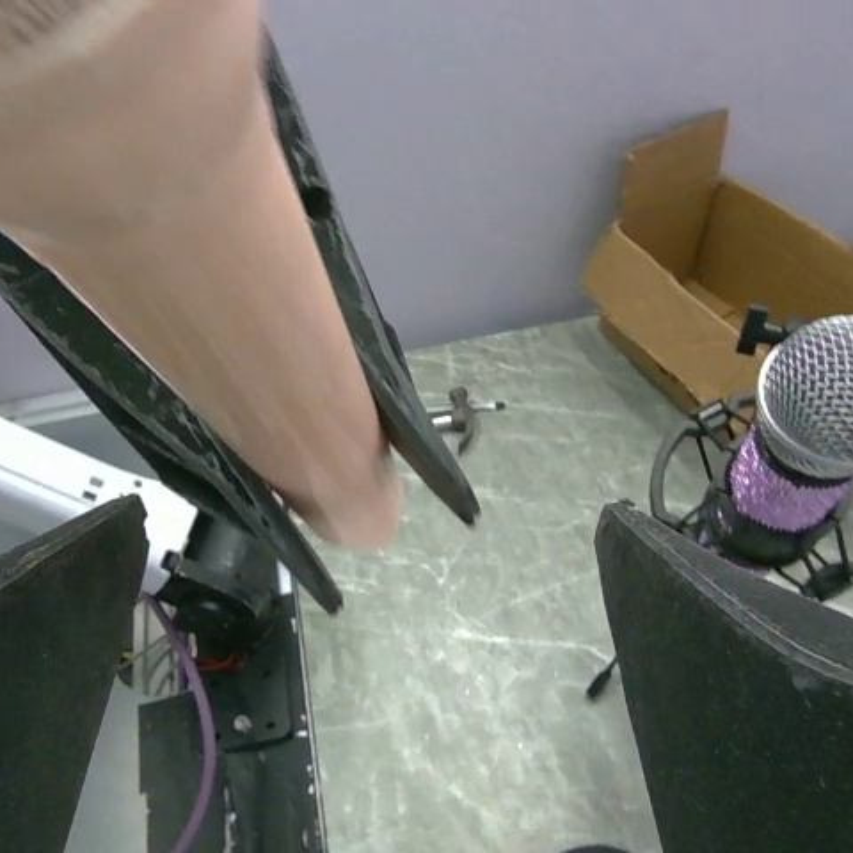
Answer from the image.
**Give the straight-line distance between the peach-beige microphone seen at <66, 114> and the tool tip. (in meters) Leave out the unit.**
0.10

